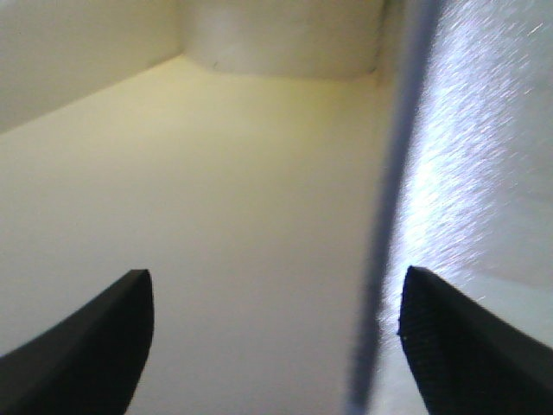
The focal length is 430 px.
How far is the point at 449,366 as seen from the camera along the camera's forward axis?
0.089 metres

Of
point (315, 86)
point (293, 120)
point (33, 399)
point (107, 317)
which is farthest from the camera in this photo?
point (315, 86)

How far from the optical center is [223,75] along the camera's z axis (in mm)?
516

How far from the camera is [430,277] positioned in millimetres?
112

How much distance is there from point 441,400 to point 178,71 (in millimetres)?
487

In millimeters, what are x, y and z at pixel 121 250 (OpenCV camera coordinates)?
(-93, 34, 257)

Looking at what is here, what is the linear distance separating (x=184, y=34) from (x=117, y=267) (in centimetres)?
38.3

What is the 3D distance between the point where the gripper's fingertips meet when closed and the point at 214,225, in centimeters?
16.4

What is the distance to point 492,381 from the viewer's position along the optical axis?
73mm

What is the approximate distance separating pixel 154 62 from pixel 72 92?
13.2cm

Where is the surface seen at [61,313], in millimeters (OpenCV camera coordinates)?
(-107, 60, 214)

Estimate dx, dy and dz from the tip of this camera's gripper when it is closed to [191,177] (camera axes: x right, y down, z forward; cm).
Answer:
(-6.6, -4.2, 21.1)

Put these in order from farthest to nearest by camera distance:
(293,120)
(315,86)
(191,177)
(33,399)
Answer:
1. (315,86)
2. (293,120)
3. (191,177)
4. (33,399)

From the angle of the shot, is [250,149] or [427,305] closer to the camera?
[427,305]

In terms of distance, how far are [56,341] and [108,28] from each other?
15.87 inches

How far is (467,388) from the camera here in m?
0.082

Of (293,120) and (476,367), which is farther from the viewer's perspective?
(293,120)

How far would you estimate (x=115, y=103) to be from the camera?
42.0 cm

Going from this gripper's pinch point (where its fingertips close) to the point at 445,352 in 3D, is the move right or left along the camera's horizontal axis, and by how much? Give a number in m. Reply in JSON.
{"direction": "right", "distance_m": 0.035}

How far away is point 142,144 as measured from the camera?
1.207ft

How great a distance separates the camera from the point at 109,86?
0.447 meters

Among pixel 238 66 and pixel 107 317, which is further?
pixel 238 66

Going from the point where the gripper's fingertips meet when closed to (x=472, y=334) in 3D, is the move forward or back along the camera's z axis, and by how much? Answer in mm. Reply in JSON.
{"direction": "back", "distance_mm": 36}

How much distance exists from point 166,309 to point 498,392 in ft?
0.577

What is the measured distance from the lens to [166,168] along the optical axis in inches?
13.42

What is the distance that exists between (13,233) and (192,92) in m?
0.254

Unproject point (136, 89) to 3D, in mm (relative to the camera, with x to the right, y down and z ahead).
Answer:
(-148, -110, 455)
